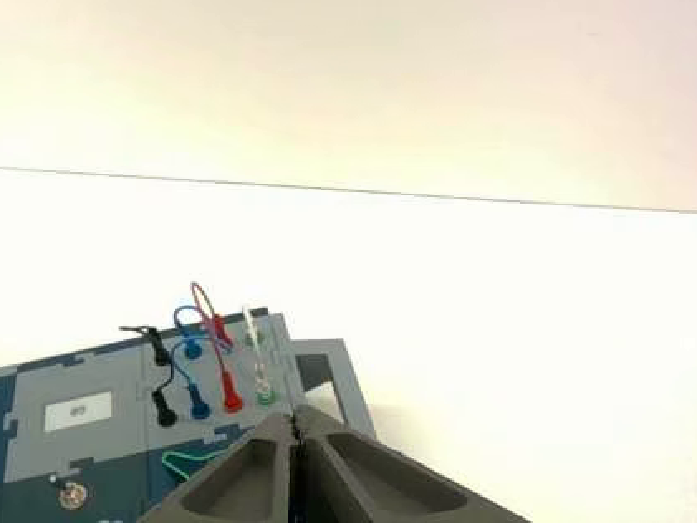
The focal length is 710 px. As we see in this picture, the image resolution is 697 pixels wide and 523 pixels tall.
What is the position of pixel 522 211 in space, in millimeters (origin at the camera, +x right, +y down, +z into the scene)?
(165, -48, 721)

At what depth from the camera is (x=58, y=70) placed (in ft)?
2.522

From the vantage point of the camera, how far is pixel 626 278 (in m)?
0.634

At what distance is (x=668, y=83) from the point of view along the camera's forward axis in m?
0.619

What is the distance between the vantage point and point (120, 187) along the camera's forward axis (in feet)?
2.738

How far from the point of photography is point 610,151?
67.1 cm

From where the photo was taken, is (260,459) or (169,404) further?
(169,404)

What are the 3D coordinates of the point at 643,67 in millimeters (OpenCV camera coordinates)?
(234, -156, 617)

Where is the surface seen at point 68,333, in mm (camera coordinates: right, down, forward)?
(-268, 69, 642)

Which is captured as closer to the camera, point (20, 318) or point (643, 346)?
point (643, 346)

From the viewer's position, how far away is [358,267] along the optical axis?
67.7cm

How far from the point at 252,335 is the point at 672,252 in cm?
38.2

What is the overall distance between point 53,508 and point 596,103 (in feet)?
1.774

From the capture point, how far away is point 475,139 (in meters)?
0.696

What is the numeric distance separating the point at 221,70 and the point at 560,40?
316 mm

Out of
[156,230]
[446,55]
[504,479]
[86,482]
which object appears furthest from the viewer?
[156,230]

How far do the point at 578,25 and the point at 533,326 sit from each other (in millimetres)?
245

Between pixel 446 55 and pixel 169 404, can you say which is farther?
pixel 446 55

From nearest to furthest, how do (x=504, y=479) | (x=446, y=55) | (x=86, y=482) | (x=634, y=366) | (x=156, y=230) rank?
(x=86, y=482) < (x=504, y=479) < (x=634, y=366) < (x=446, y=55) < (x=156, y=230)

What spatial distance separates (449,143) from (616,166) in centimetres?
14.9

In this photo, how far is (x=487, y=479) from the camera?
1.608 feet

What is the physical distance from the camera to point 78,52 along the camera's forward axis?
744 mm

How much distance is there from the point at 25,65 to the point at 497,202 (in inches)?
21.36
